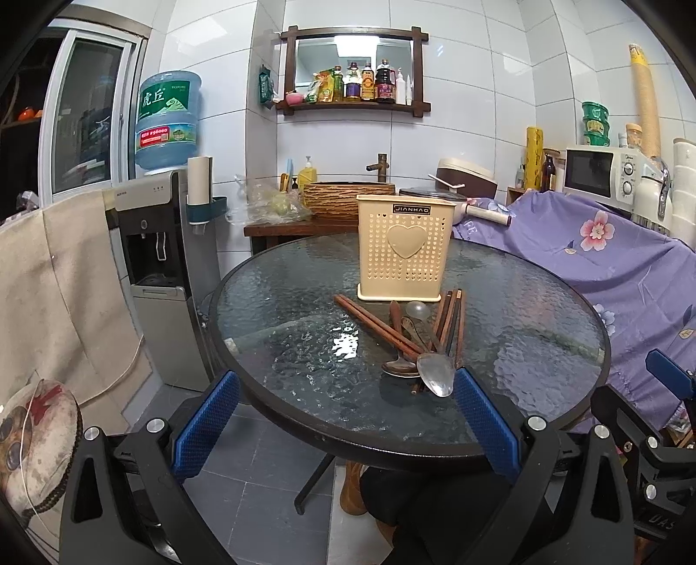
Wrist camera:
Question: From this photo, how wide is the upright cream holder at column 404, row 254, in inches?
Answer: It measures about 5.1 in.

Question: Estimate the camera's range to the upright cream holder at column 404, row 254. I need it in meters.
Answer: Close to 0.378 m.

